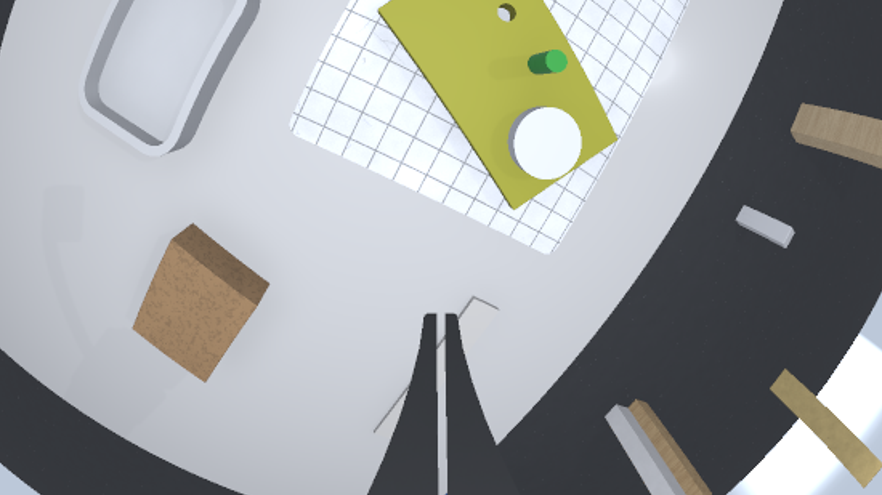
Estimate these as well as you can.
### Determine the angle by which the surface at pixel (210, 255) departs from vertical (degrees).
0

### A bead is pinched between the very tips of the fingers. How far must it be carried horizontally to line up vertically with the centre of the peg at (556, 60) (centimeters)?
12.7

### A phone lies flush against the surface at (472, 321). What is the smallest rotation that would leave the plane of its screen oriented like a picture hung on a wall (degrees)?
89

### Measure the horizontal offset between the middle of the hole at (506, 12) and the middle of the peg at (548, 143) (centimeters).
9.1

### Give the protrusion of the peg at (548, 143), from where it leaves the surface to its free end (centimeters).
1.4

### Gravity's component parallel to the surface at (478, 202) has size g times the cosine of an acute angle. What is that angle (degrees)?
90

